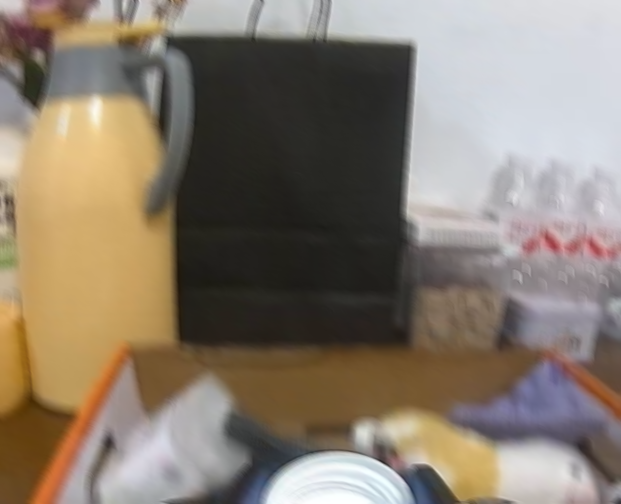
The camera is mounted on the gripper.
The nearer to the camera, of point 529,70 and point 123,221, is point 123,221.
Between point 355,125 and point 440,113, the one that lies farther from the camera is point 440,113.
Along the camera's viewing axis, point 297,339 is 22.9in out.
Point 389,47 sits 21.0in from the camera.
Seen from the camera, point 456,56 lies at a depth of 25.9in.
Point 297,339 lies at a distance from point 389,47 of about 12.2in.
